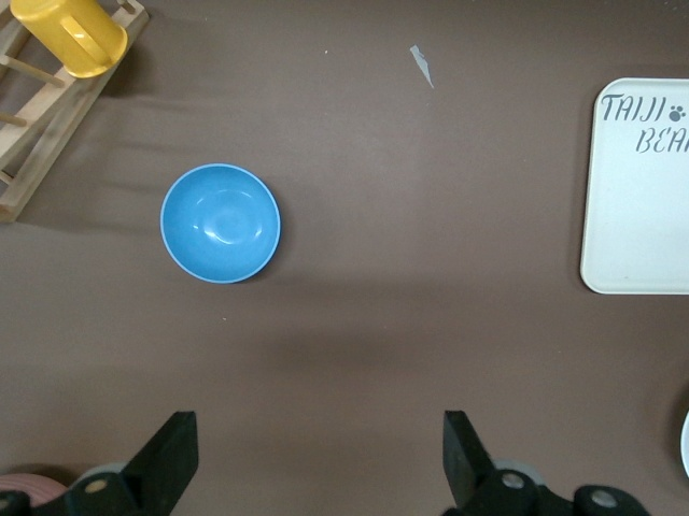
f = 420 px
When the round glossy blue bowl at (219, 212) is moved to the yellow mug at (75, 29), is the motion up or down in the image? up
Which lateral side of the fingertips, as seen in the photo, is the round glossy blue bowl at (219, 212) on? left
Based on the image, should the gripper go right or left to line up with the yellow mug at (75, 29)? left
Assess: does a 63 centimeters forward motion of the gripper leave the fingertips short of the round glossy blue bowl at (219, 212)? no
